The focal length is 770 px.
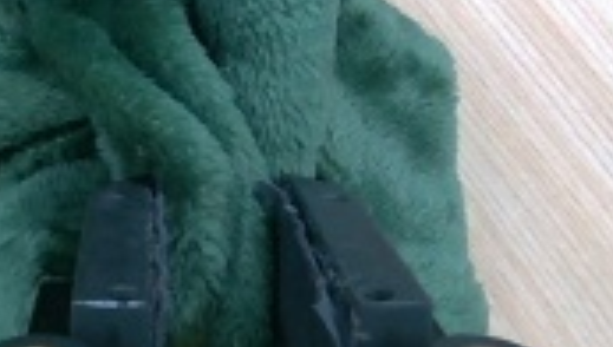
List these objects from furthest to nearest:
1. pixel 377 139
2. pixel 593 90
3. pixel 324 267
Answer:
1. pixel 593 90
2. pixel 377 139
3. pixel 324 267

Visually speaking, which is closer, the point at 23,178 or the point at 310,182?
the point at 310,182

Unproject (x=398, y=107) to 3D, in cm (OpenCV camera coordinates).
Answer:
(1.6, -1.2, 14.7)

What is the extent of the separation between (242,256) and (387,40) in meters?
0.07

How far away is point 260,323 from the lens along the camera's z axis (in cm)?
9.7

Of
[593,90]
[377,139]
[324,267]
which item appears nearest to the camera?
[324,267]

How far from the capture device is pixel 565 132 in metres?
0.22

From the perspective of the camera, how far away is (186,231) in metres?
0.10

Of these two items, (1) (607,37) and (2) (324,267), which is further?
(1) (607,37)

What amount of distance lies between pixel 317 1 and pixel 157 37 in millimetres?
23

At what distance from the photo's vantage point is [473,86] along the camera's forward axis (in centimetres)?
21.5

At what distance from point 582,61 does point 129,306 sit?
0.607 feet

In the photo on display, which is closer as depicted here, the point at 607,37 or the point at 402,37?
the point at 402,37

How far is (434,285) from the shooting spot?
0.450ft

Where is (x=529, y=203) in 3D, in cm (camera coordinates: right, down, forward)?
(5.3, 0.8, 20.4)

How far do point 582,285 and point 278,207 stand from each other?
0.12 meters

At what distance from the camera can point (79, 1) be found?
11.5 centimetres

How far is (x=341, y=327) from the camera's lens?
0.08 m

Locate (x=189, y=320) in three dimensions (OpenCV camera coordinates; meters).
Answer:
(-0.014, 0.018, 0.093)

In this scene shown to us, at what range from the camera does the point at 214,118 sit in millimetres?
100

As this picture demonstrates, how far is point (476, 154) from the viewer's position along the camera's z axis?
206mm

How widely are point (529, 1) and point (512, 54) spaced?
0.81 inches

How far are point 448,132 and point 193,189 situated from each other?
0.238ft
